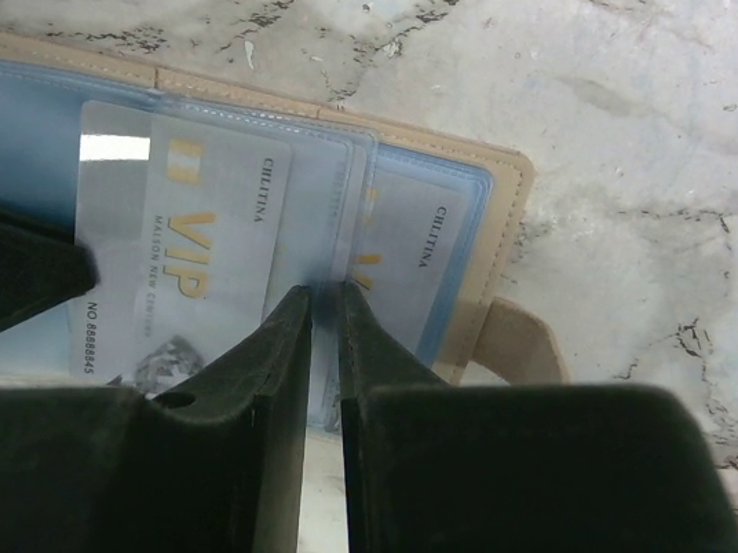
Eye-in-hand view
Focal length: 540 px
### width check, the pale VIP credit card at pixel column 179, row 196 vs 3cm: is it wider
Yes

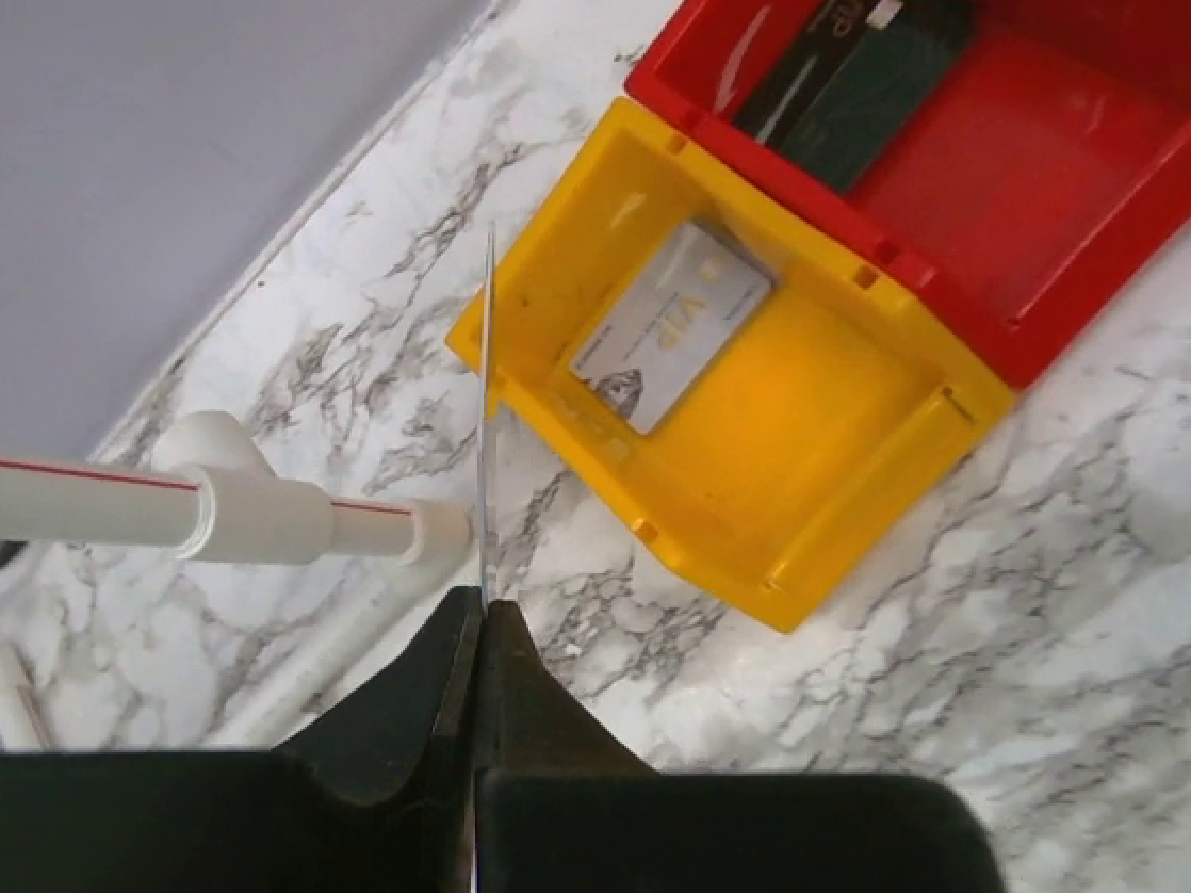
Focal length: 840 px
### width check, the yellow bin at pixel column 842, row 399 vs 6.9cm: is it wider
Yes

